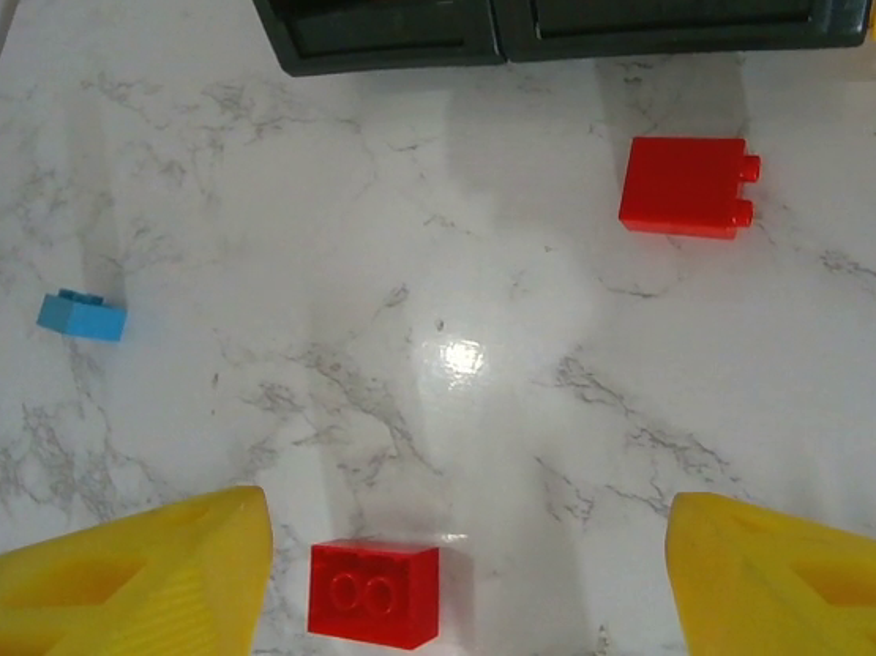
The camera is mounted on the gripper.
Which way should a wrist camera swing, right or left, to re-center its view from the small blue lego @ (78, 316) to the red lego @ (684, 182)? Right
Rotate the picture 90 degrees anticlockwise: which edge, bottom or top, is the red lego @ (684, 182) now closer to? Top
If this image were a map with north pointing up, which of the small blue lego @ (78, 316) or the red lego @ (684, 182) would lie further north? The red lego
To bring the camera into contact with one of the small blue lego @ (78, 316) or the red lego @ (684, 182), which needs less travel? The red lego
